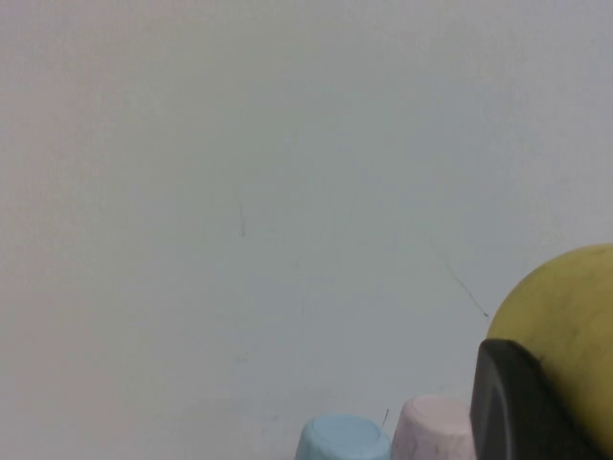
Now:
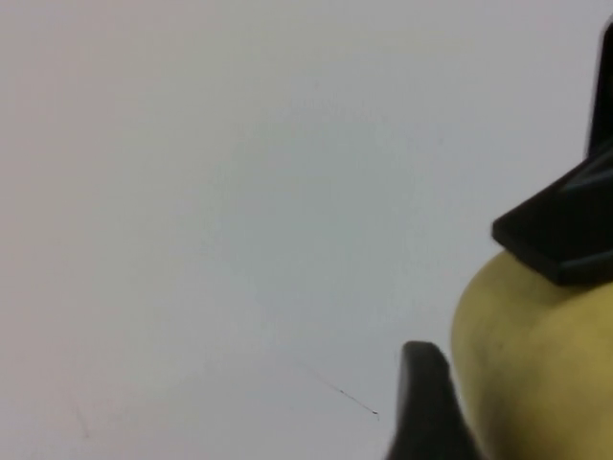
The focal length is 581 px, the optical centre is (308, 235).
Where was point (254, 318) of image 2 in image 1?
[414, 186]
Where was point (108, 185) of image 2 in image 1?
[328, 16]
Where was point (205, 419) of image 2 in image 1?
[346, 260]
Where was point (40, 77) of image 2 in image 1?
out of view
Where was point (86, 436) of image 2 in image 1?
[250, 235]
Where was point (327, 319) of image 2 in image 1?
[480, 211]
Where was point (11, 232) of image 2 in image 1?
[239, 34]
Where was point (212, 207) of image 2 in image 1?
[410, 66]
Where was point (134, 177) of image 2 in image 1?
[352, 15]
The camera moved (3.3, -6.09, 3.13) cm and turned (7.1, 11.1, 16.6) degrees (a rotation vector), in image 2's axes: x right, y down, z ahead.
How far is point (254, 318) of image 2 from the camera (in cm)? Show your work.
Same point in image 1: (414, 186)
Lens distortion: small
Corrected for the turn = (414, 186) rotated by (-7.1, -11.1, -16.6) degrees = (294, 246)
Shift in y = 246 - 318 = -72 px
Pixels from centre = 246 - 235 = 11 px
Depth = (focal length * move down - pixels from centre * move ahead) / shift = (581 * (-6.09) - 11 * 3.13) / (-72) = (-3538.29 - 34.43) / (-72) = -3572.72 / (-72) = 49.6 cm
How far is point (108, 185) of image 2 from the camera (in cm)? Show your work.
Same point in image 1: (328, 16)
Lens distortion: small
Corrected for the turn = (328, 16) rotated by (-7.1, -11.1, -16.6) degrees = (165, 110)
Shift in y = 110 - 185 = -75 px
Pixels from centre = 110 - 235 = -125 px
Depth = (focal length * move down - pixels from centre * move ahead) / shift = (581 * (-6.09) - (-125) * 3.13) / (-75) = (-3538.29 - (-391.25)) / (-75) = -3147.04 / (-75) = 42.0 cm
